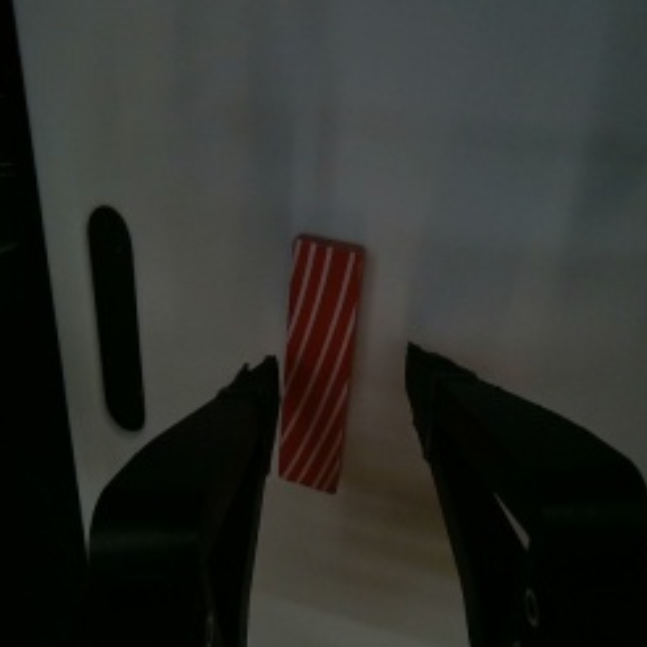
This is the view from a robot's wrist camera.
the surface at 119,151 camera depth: 15 cm.
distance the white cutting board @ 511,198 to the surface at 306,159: 7 cm.
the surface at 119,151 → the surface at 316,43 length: 8 cm.
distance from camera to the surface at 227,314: 16 cm.
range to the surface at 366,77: 13 cm.
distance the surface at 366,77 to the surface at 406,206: 3 cm.
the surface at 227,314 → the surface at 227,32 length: 7 cm.
